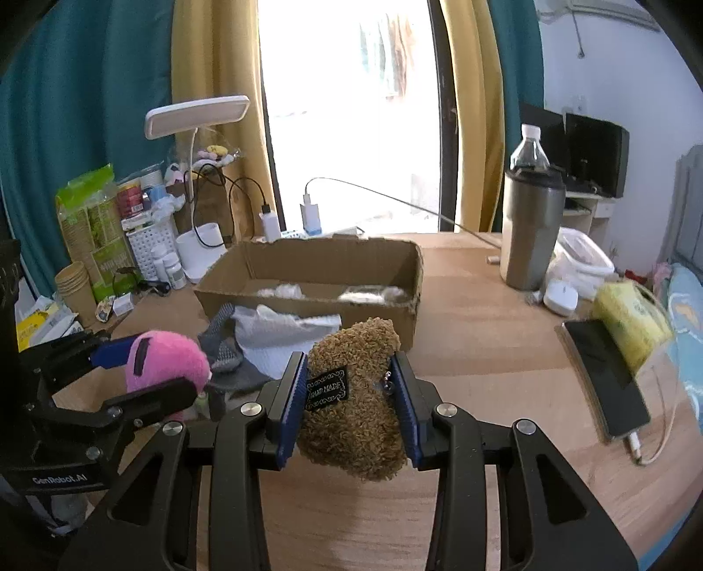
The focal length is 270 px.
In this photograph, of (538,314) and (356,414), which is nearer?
(356,414)

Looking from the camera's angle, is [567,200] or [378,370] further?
[567,200]

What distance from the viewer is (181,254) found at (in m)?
0.432

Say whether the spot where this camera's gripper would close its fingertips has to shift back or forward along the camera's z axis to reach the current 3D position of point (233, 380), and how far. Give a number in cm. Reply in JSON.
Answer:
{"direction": "forward", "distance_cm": 7.4}

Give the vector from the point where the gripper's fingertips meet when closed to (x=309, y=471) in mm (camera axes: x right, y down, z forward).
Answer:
(-30, 105, 43)

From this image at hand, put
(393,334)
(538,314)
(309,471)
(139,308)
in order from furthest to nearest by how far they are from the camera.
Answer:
(139,308) → (538,314) → (309,471) → (393,334)

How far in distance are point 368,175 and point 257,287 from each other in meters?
1.644

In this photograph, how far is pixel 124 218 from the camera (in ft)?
1.235

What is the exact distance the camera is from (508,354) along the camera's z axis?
0.243 meters

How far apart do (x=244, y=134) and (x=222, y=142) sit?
0.053 metres

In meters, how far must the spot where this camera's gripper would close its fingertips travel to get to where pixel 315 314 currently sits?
0.129

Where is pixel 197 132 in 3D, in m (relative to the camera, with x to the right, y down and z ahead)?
(-0.345, -0.356, 0.479)

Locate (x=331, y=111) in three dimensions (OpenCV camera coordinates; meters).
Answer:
(-0.108, -1.197, 1.559)

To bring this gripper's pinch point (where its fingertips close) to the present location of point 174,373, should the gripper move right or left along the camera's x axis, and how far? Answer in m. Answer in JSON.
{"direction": "left", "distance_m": 0.092}

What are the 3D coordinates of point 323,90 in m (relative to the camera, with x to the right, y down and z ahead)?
(-0.161, -1.331, 1.470)

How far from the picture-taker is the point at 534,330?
0.260m

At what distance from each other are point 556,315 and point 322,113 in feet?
6.095

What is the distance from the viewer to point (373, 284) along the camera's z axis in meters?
0.366

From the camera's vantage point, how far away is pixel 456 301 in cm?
32.8

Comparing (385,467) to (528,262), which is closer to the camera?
(385,467)

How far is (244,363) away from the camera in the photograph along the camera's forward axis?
8.86 inches

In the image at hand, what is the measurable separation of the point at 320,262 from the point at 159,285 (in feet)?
1.009

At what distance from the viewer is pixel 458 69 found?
64.6cm

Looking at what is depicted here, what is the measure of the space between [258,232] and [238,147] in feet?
0.722

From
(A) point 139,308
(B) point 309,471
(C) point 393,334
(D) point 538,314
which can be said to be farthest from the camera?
(A) point 139,308

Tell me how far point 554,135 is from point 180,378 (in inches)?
72.60

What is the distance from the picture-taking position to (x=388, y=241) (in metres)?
0.333
